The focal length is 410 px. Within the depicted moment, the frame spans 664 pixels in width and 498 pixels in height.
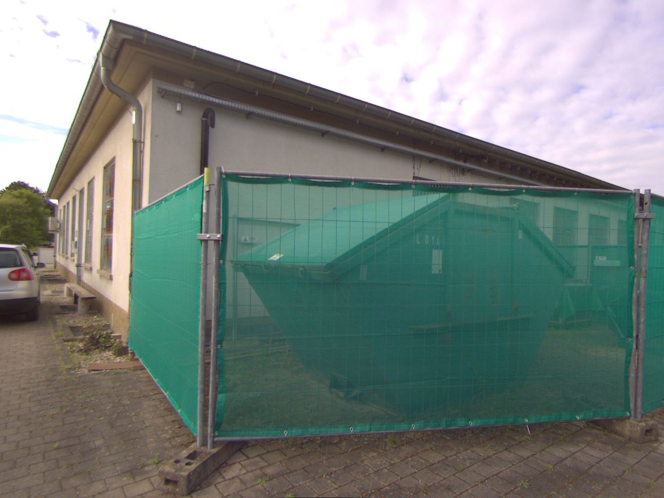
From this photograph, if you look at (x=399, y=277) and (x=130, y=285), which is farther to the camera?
(x=130, y=285)

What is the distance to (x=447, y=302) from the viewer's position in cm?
341

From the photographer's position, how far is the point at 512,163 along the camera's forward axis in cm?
1092

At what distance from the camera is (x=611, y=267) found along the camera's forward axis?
3.46 m

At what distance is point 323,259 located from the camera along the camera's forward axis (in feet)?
9.61

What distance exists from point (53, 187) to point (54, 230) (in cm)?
375

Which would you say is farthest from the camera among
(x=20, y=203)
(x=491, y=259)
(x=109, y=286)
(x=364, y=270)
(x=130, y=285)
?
(x=20, y=203)

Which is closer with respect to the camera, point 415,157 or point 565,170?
point 415,157

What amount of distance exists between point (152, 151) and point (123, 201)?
5.33ft

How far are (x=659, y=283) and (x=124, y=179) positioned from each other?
7267mm

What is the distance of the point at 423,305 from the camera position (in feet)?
11.1

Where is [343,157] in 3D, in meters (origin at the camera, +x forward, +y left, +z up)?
(7.67, -0.21, 1.65)

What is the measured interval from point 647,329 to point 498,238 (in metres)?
1.73

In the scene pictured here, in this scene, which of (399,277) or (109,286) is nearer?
(399,277)

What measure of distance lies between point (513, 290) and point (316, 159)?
15.5 ft

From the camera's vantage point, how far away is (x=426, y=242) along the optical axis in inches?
130

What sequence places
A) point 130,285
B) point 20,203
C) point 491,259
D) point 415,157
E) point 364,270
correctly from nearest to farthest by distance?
1. point 364,270
2. point 491,259
3. point 130,285
4. point 415,157
5. point 20,203

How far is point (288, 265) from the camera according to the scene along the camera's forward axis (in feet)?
9.73

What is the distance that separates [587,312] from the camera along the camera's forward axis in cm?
332

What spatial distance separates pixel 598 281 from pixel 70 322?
821 cm

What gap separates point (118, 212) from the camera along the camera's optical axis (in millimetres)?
7110

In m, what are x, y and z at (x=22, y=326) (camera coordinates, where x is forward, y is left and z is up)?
(7.07, 5.45, -1.31)

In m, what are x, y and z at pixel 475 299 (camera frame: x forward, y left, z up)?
(3.31, -1.16, -0.39)
